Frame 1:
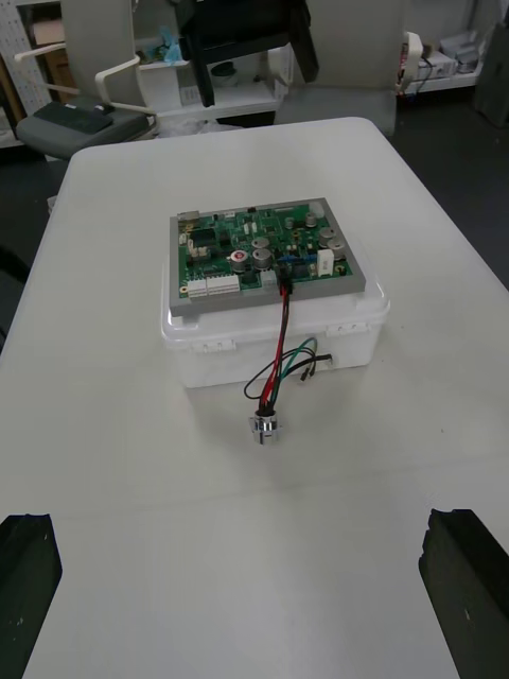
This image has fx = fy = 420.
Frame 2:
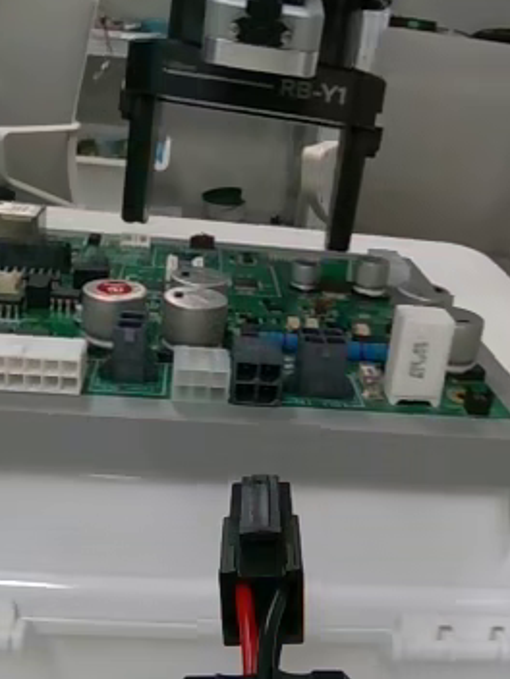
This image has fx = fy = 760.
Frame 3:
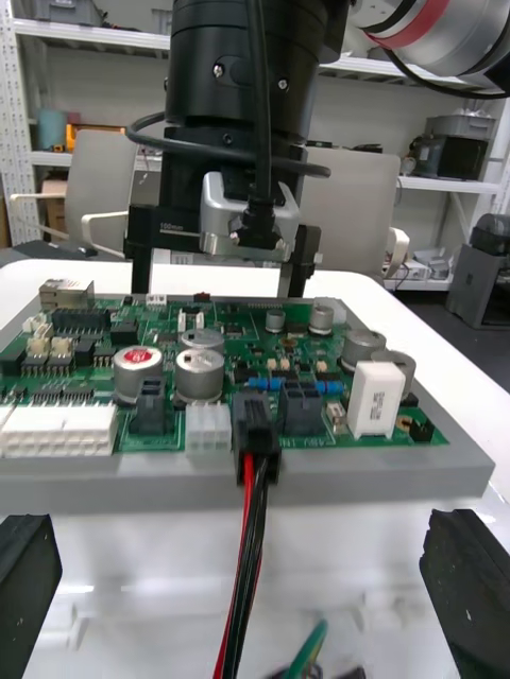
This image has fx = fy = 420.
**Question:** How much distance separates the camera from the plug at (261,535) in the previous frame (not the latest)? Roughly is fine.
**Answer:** 5 inches.

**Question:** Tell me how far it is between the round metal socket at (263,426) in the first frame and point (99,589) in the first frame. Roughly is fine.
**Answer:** 8 inches.

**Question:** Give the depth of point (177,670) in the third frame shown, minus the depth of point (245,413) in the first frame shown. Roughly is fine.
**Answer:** -12 inches.

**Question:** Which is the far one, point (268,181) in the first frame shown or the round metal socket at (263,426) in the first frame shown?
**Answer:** Point (268,181) in the first frame shown.

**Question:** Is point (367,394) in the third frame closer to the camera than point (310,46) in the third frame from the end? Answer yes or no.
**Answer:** Yes.

